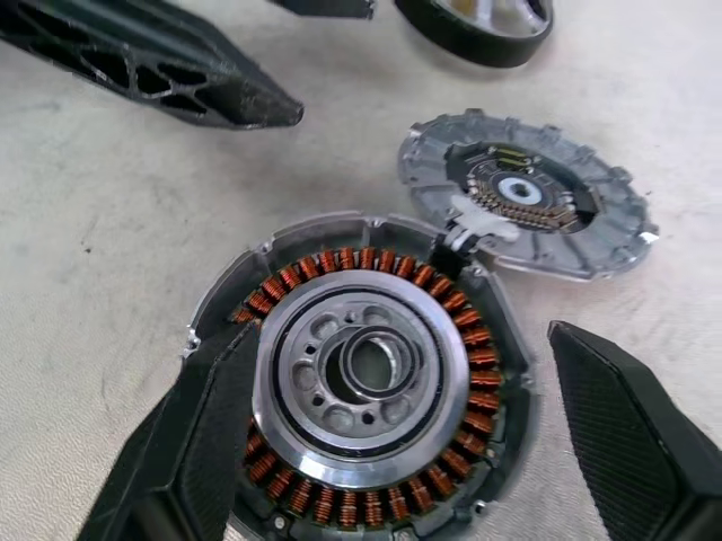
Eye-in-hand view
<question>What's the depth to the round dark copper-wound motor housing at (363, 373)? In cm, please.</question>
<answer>approx. 11.7 centimeters</answer>
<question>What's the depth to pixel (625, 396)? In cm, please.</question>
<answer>approx. 7.4 centimeters</answer>
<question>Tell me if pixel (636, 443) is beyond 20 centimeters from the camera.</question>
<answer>no</answer>
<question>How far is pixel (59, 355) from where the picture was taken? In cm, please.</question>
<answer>approx. 14.2 centimeters</answer>
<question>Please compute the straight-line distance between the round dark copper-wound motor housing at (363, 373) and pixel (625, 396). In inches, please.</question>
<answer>approx. 2.4 inches</answer>
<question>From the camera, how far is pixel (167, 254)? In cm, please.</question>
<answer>approx. 16.1 centimeters</answer>
